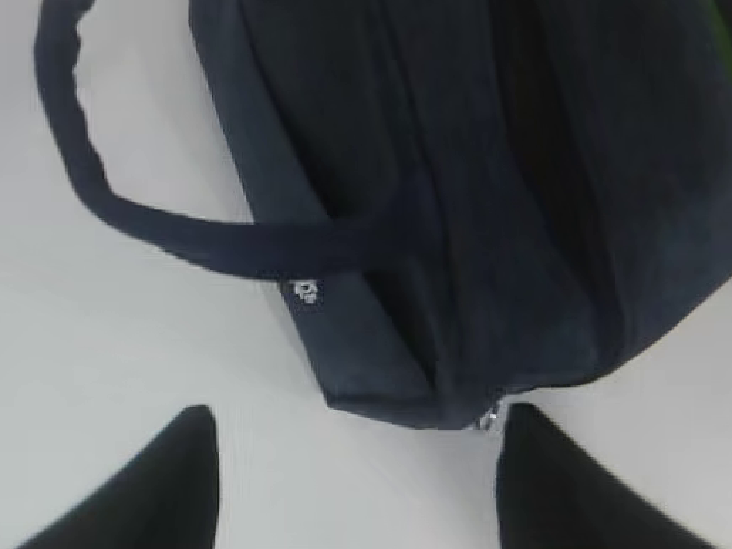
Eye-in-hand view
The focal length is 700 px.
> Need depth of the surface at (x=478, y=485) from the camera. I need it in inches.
14.3
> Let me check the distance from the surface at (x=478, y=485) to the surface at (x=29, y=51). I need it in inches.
12.4
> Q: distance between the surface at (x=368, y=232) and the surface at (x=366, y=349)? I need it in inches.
3.1
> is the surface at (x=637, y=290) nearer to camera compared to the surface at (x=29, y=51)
yes
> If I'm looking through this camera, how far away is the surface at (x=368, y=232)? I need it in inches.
7.9
